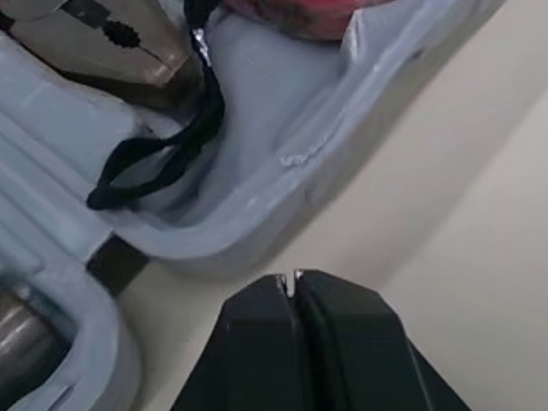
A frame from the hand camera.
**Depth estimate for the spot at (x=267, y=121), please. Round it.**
roughly 14 cm

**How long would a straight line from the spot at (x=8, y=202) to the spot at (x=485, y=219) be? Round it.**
roughly 9 cm

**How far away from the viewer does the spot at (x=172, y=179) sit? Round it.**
roughly 13 cm

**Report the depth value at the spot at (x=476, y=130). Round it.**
roughly 14 cm

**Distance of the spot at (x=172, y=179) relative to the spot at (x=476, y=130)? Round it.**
roughly 6 cm

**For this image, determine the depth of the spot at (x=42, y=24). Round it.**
roughly 15 cm

